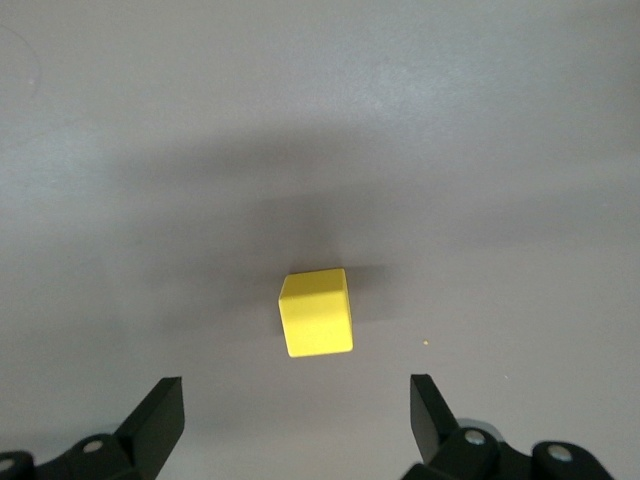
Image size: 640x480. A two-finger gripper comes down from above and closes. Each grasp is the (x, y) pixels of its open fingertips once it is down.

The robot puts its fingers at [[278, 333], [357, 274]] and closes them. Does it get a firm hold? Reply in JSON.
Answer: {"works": true}

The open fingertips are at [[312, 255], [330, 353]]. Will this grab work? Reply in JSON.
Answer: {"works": true}

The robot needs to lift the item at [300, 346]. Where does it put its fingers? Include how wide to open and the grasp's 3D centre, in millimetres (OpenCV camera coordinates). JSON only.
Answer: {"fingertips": [[274, 312], [362, 301]], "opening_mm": 72, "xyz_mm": [-3, 53, 313]}

